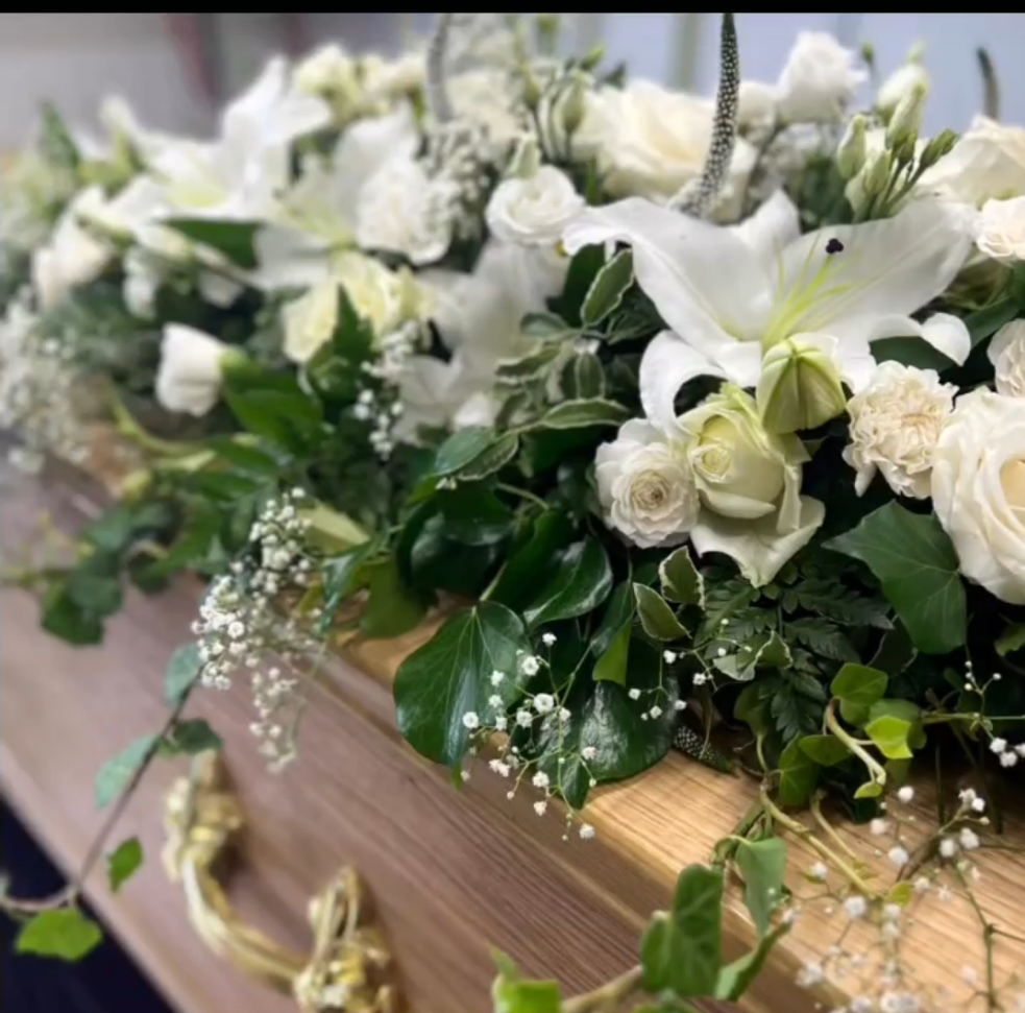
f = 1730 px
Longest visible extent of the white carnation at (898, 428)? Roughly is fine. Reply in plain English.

The real-world length of the white carnation at (898, 428) comes to approximately 2 inches.

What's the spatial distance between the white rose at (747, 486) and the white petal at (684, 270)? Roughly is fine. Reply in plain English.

The distance separating the white rose at (747, 486) and the white petal at (684, 270) is roughly 4 inches.

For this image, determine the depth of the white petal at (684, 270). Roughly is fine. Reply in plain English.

From where the picture was taken, the white petal at (684, 270) is about 29 inches away.

